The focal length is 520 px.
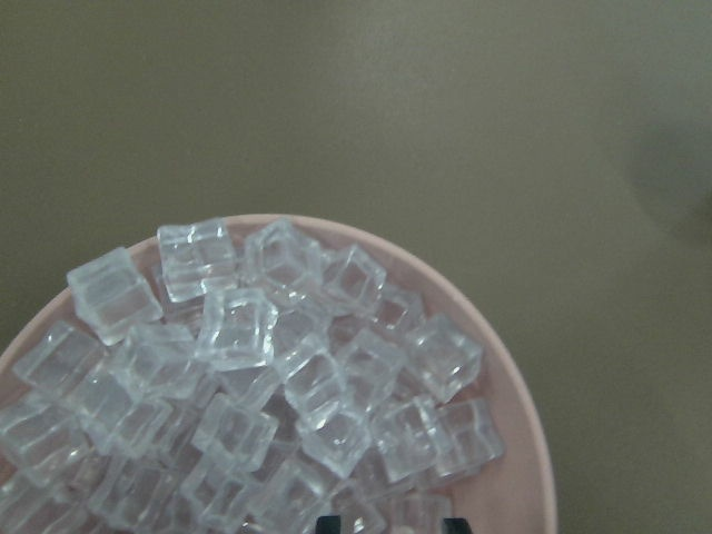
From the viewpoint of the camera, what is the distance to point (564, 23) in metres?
0.36

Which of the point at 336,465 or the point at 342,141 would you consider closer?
the point at 336,465

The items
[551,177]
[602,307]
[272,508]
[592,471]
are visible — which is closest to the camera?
[272,508]

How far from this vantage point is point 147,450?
0.21 m

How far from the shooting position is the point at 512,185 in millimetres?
324

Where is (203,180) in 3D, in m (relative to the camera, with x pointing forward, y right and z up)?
(0.308, -0.091, 0.053)

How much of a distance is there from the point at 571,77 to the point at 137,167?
0.944 feet

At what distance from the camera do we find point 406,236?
309 millimetres

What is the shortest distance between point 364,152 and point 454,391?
16.3 centimetres

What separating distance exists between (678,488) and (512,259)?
154mm

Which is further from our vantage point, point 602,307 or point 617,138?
point 617,138

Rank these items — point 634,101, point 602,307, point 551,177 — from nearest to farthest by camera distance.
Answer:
1. point 602,307
2. point 551,177
3. point 634,101

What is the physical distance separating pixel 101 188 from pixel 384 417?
0.691 feet

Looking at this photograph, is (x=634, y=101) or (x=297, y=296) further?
(x=634, y=101)

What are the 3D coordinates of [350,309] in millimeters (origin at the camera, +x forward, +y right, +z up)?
(231, -2, -18)

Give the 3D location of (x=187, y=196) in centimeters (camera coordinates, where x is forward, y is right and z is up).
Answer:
(30.4, -9.9, 4.3)

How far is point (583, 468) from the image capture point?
28.1cm

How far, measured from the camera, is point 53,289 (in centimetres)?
28.3

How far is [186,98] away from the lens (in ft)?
1.06

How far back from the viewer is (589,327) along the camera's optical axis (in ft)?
0.99

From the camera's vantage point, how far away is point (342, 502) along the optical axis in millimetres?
215

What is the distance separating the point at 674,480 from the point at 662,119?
9.00 inches

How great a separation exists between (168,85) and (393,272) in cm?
19.9
